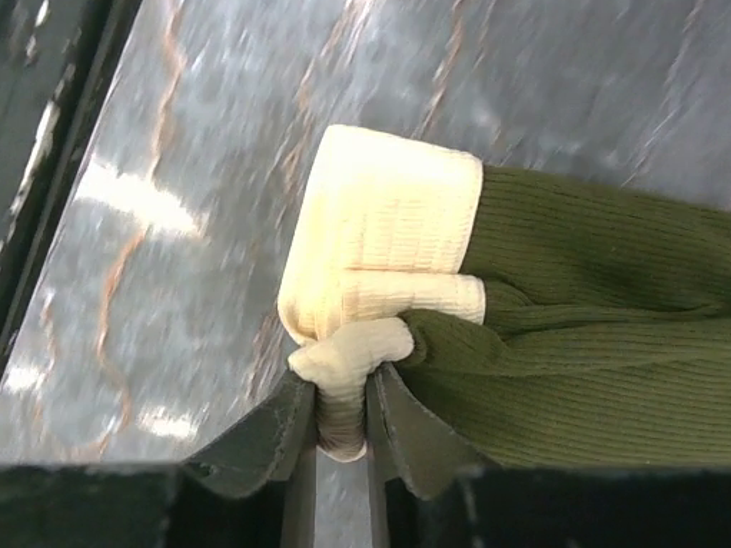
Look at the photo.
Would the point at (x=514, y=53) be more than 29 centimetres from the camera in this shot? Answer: no
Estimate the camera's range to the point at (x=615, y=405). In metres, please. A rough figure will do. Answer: That's 0.15 metres.
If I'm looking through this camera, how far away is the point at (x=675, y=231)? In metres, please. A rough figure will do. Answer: Close to 0.15 metres.
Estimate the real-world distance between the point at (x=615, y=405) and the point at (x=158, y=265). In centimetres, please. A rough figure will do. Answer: It's about 13 centimetres.
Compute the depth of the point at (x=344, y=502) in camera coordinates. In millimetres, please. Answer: Estimated at 171 millimetres.
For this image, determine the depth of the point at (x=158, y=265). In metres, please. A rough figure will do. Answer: The point at (x=158, y=265) sits about 0.14 metres away.
